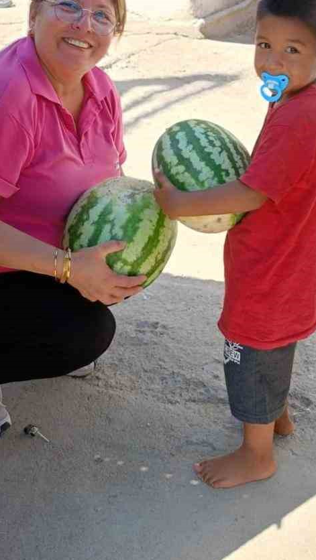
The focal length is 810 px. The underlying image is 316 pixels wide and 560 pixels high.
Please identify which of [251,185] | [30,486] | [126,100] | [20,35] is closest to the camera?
[251,185]

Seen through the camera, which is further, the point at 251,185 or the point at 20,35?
the point at 20,35

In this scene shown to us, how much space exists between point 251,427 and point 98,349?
1.79 feet

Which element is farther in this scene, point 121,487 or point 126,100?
point 126,100

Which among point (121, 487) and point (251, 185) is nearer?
point (251, 185)

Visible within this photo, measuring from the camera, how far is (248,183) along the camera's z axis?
214 cm

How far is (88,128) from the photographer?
2.63 m

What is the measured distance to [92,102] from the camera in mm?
2655

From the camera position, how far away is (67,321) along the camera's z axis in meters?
2.57

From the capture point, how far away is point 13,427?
284cm

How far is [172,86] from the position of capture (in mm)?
6858

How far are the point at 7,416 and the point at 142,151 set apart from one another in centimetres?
297

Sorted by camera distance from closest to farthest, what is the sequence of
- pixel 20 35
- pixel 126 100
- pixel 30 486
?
pixel 30 486 → pixel 126 100 → pixel 20 35

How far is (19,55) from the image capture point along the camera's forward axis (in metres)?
2.35

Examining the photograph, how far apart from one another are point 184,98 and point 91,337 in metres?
4.28

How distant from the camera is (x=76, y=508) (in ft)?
8.16

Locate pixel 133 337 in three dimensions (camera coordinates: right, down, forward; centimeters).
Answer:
(-10, 23, 338)

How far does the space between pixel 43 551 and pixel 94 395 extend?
2.44ft

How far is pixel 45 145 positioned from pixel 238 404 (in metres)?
0.97

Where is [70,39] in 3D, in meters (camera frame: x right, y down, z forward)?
(-0.26, -0.70, 2.33)

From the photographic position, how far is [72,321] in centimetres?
258

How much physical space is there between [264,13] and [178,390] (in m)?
1.45

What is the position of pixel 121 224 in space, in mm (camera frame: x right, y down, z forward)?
(-107, -161, 2361)
